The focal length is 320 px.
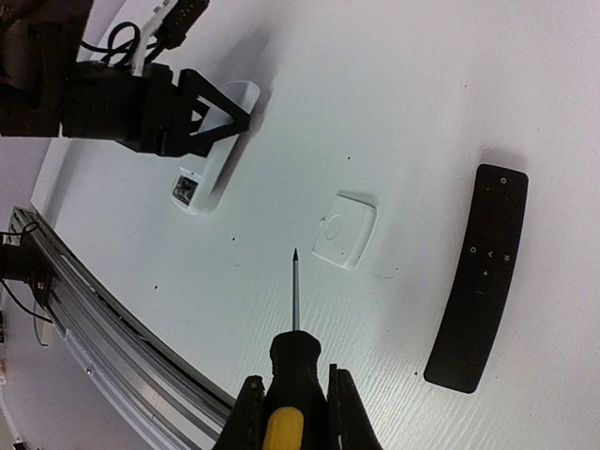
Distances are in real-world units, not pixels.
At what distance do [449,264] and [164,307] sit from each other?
10.47 inches

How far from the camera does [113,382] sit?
307mm

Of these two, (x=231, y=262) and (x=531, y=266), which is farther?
(x=231, y=262)

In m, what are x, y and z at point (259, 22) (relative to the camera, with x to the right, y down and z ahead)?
(-0.041, -0.242, 0.330)

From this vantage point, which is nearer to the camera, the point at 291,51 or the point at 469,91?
the point at 469,91

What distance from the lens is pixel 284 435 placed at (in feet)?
0.207

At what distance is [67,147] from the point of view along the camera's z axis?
499 mm

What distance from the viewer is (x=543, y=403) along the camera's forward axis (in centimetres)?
15.0

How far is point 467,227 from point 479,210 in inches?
0.56

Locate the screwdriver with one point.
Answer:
(295,309)

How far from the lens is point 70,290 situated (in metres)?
0.384

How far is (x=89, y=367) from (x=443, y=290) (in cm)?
40.4

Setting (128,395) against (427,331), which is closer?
(427,331)

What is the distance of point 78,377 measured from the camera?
0.347 meters

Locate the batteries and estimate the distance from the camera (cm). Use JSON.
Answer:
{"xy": [184, 191], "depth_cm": 29.5}

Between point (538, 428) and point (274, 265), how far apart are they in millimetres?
242

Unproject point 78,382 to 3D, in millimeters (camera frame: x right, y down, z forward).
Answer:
(-301, 219, 346)

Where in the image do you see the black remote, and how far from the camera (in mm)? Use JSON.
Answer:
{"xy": [479, 276], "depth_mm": 181}

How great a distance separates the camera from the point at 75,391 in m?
0.347

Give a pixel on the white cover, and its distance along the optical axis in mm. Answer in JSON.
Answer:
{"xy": [344, 230], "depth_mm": 237}

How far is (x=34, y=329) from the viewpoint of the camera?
435 mm
